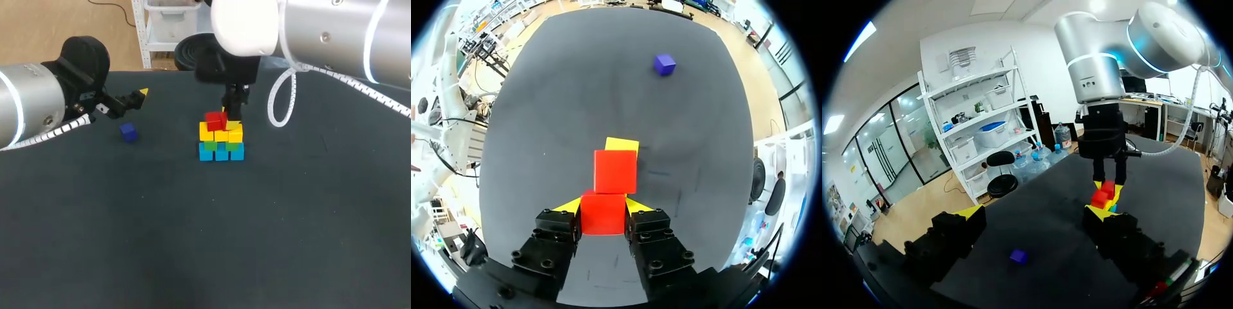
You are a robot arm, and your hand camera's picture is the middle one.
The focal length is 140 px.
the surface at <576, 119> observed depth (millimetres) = 228
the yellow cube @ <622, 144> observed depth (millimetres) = 120
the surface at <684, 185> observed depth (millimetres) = 192
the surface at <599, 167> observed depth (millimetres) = 95
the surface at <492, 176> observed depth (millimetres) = 236
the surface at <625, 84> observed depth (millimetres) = 227
